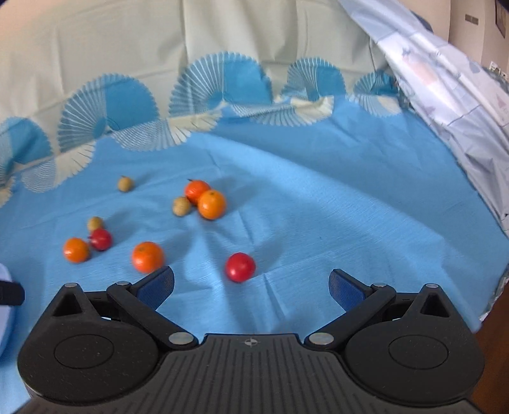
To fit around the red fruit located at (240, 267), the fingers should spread 3 centimeters.
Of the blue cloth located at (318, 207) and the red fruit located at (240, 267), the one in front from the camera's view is the red fruit.
